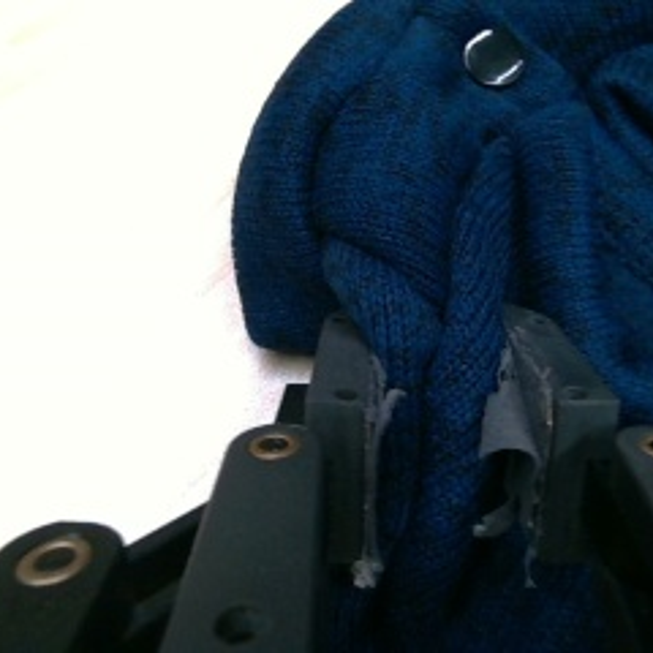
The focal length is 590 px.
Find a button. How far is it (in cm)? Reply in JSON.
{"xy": [496, 53], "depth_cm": 11.6}
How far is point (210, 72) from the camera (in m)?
0.15
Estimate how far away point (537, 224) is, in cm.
9.9
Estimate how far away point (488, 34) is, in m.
0.12
